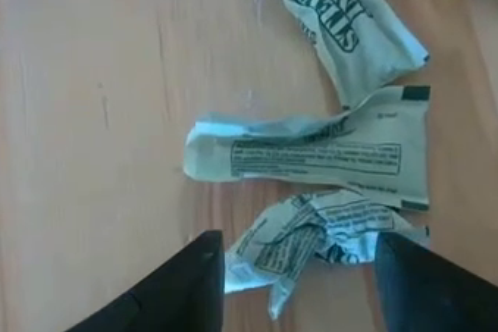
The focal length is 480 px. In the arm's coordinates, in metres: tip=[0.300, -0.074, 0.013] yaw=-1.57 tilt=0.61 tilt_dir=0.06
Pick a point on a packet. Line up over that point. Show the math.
Packet: pixel (369, 52)
Where the gripper would land: (302, 252)
Offset right in the image ≈ 0.019 m
Offset up in the image ≈ 0.050 m
Image right, in the arm's axes = (cos(yaw), sin(yaw)) = (cos(-1.57), sin(-1.57)) = (0.001, -1.000)
Image up, in the arm's axes = (-sin(yaw), cos(yaw)) = (1.000, 0.001)
Move = offset right * image right + offset up * image up = 0.019 * (0.001, -1.000) + 0.050 * (1.000, 0.001) = (0.050, -0.019) m
New position = tip + move = (0.300, -0.074) + (0.050, -0.019) = (0.350, -0.093) m
Distance to move = sqrt(0.050^2 + (-0.019)^2) = 0.053 m
Lined up before moving (within 0.02 m)? 0.053 >= 0.02, so no
